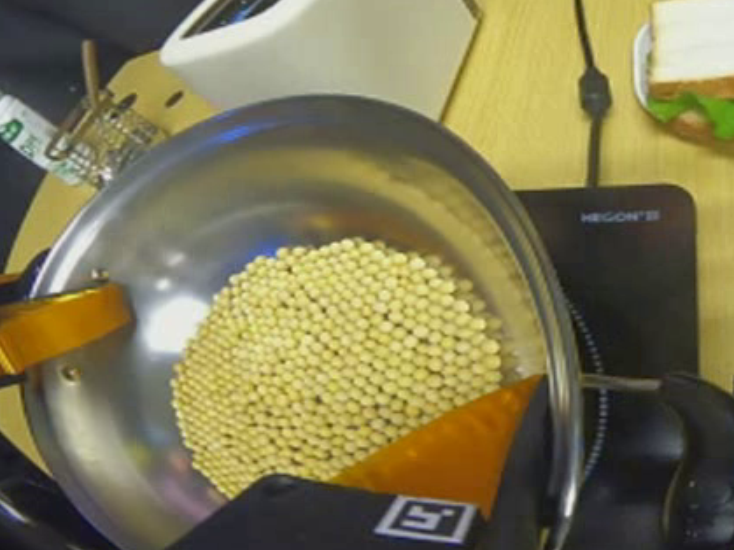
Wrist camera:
If I'm looking through this camera, how far away is pixel (466, 235)?
A) 4 in
B) 8 in
-> B
If I'm looking through this camera, how far away is pixel (230, 398)?
A) 10 in
B) 4 in
C) 2 in
D) 6 in
-> A
Could you estimate how far pixel (337, 430) is from the camera?
A) 4 in
B) 8 in
-> B
Pixel (275, 277) — depth?
A) 10 in
B) 3 in
C) 5 in
D) 1 in
-> A
Need depth of pixel (242, 221) from the camera.
A) 10 in
B) 20 in
-> A
What's the straight distance from pixel (468, 521) over to pixel (545, 105)?
A) 4 in
B) 11 in
C) 6 in
D) 2 in
-> B
What's the 3D distance pixel (466, 235) to pixel (242, 221)?
A) 3 in
B) 2 in
C) 5 in
D) 8 in
-> C
what is distance of pixel (545, 105) to the camera
A) 12 in
B) 22 in
C) 3 in
D) 6 in
-> A
